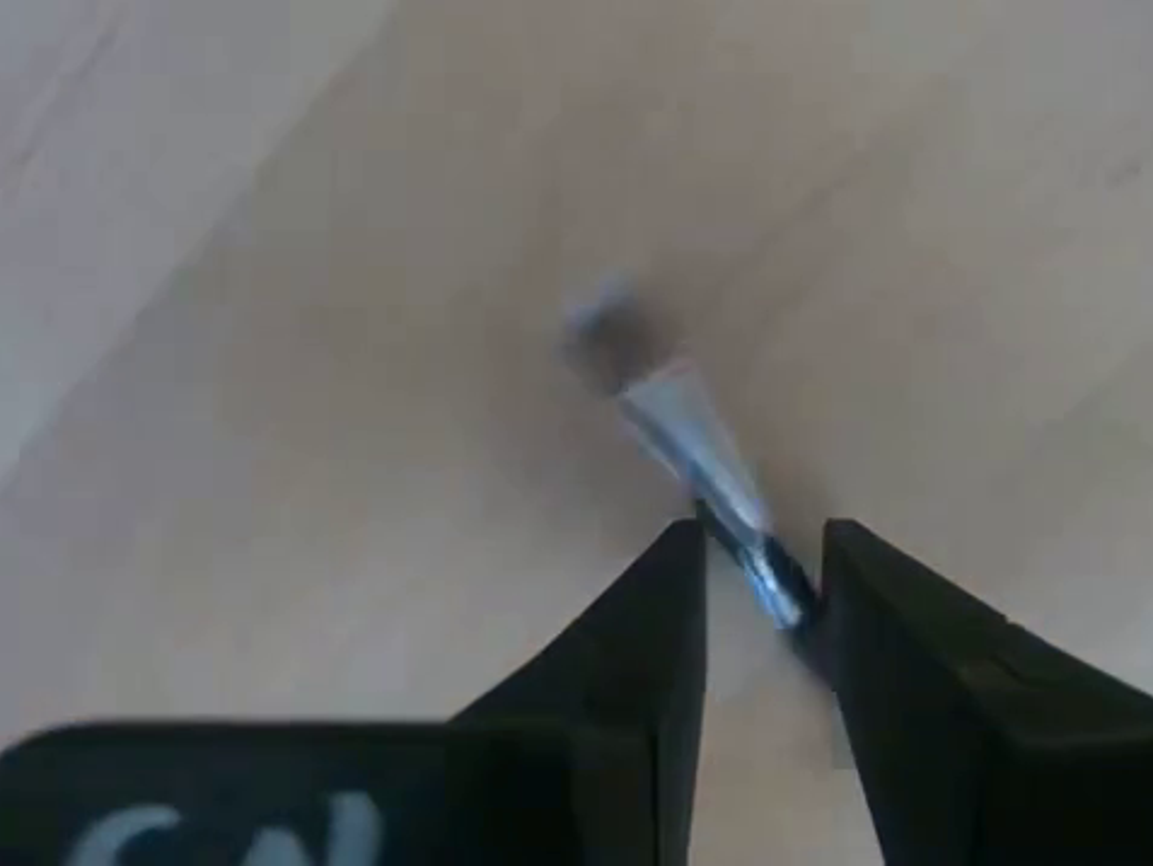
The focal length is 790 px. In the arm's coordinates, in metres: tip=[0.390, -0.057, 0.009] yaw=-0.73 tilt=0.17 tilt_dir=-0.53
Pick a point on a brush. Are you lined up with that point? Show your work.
Brush: at (690, 443)
Spot straight below the gripper: (751, 562)
Offset right in the picture ≈ -0.009 m
Offset up in the picture ≈ 0.017 m
Picture right, in the arm's axes = (cos(yaw), sin(yaw)) = (cos(-0.73), sin(-0.73)) = (0.745, -0.667)
Picture up, in the arm's axes = (-sin(yaw), cos(yaw)) = (0.667, 0.745)
Move = offset right × picture right + offset up × picture up = -0.009 × (0.745, -0.667) + 0.017 × (0.667, 0.745) = (0.005, 0.019) m
Goal = tip + move = (0.390, -0.057) + (0.005, 0.019) = (0.395, -0.038) m
Distance to move = √(0.005² + 0.019²) = 0.01965 m
Lined up (within 0.02 m)? 0.01965 < 0.02, so yes
